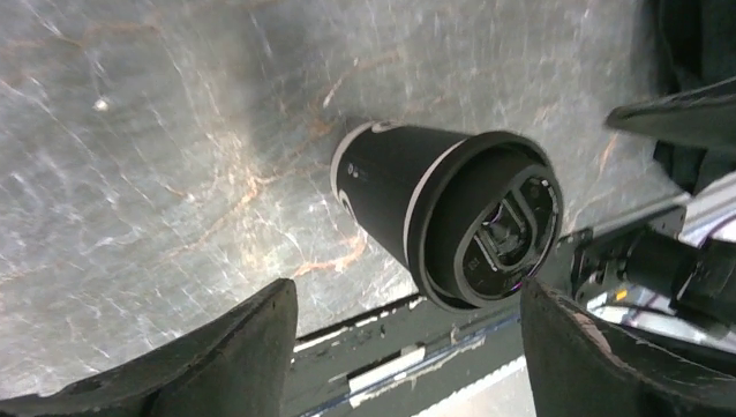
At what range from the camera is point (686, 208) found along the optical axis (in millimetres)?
557

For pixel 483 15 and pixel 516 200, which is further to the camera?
pixel 483 15

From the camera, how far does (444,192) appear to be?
0.211 meters

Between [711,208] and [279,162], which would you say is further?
[711,208]

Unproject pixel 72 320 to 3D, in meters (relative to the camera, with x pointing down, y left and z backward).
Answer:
(0.055, 0.145, -0.255)

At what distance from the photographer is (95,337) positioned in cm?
26.3

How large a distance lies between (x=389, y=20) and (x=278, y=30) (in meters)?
0.067

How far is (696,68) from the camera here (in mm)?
408

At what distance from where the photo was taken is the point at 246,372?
105 millimetres

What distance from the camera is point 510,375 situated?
0.478 metres

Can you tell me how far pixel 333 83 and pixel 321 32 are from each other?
2.8cm

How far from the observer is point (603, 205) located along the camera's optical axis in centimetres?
47.5

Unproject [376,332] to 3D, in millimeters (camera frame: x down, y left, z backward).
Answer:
(91, -7, -366)

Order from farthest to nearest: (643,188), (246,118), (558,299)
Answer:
1. (643,188)
2. (246,118)
3. (558,299)

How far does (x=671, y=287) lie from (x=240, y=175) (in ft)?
1.395

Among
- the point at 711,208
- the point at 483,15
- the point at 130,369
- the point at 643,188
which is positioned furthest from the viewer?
the point at 711,208

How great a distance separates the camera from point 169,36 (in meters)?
0.238

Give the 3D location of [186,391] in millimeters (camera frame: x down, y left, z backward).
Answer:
(28, 28, -79)

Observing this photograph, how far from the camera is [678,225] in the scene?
563mm

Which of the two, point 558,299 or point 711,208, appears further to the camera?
point 711,208

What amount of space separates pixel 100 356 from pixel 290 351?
6.99 inches

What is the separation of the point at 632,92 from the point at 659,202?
16.1 cm

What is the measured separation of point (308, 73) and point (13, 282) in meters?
0.171
